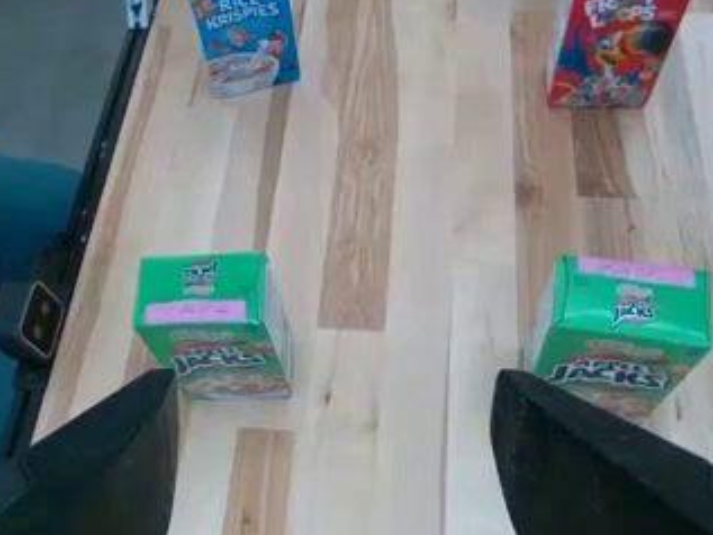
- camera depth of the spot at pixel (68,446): 74 millimetres
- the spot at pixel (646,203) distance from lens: 541 millimetres
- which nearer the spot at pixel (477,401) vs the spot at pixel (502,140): The spot at pixel (477,401)
